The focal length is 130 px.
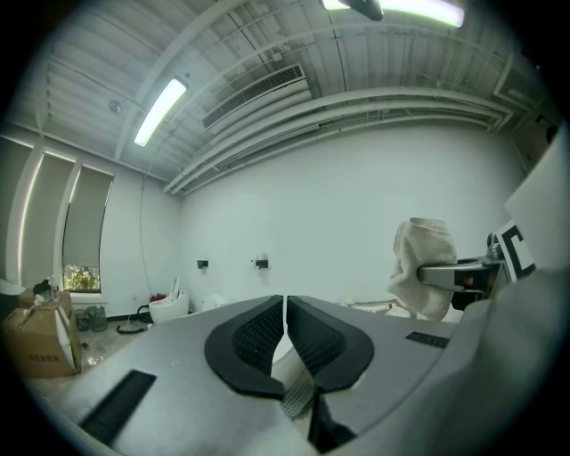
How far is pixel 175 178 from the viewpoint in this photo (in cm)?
205.1

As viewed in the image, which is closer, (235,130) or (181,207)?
(235,130)

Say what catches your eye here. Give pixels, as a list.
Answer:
- cloth [428, 241]

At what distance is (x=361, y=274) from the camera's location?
118.2 cm

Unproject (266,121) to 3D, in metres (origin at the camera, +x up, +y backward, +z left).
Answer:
(1.200, -1.296, 0.215)

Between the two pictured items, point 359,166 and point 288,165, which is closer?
point 359,166

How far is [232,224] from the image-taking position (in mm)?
1935

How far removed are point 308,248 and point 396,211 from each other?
1.006 meters

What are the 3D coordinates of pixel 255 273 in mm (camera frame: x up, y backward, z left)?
(-603, -1642, 388)

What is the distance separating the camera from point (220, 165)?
81.57 inches

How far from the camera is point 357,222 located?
4.205 ft

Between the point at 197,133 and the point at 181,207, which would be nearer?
the point at 197,133

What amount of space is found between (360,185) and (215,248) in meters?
2.218

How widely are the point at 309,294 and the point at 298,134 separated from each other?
202.1 centimetres

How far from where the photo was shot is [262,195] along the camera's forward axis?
5.935 ft

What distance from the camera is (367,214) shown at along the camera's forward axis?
4.120ft

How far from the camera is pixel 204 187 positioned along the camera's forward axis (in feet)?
8.093

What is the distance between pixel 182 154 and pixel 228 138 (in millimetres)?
1274
